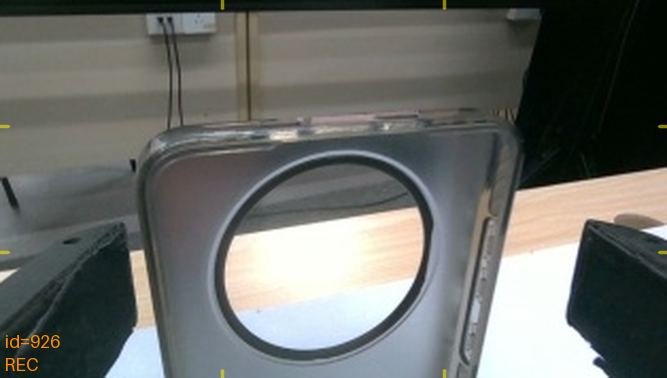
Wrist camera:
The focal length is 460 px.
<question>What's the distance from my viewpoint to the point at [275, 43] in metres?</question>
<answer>Roughly 1.33 m.</answer>
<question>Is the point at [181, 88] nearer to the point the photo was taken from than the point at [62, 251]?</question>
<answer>Nope.</answer>
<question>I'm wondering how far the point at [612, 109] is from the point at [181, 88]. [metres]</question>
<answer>Roughly 1.27 m.</answer>
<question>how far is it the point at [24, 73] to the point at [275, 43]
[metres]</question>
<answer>Roughly 0.65 m.</answer>
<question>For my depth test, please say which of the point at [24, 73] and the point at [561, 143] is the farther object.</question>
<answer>The point at [561, 143].</answer>
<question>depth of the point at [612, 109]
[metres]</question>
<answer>Roughly 1.44 m.</answer>
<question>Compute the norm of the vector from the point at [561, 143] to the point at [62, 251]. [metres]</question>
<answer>Roughly 1.56 m.</answer>
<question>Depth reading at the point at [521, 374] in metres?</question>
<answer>Roughly 0.24 m.</answer>
